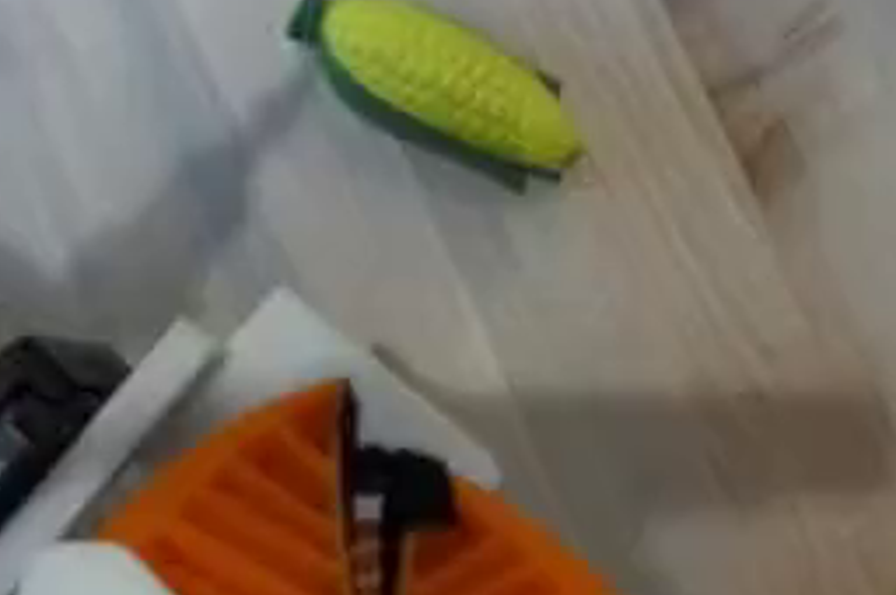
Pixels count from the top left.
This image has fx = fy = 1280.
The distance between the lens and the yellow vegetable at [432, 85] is 37.0 centimeters.
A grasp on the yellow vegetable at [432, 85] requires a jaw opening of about 3.5 centimeters.
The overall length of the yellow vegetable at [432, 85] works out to 9.4 centimeters.
